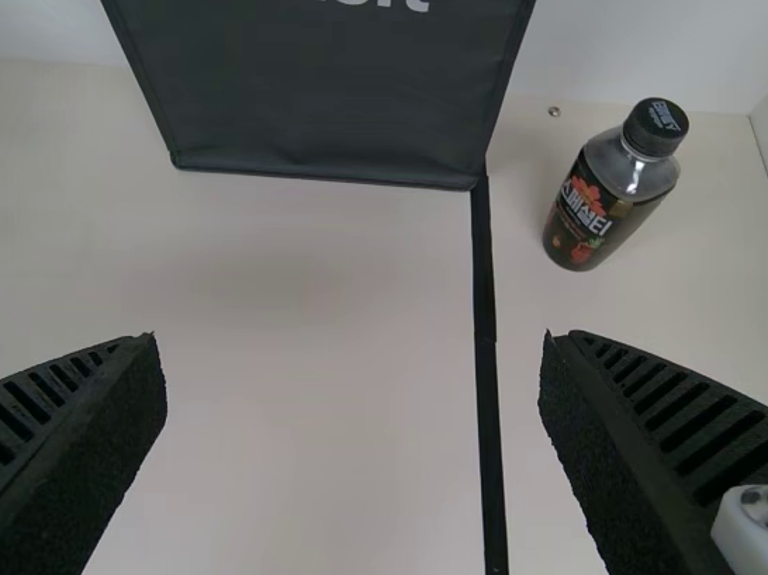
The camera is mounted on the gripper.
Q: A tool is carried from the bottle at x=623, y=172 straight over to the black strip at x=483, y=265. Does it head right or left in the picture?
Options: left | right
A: left
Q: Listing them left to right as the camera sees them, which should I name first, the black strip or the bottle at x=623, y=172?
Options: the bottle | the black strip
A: the black strip
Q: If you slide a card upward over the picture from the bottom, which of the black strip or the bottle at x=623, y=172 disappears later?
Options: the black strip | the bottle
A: the bottle
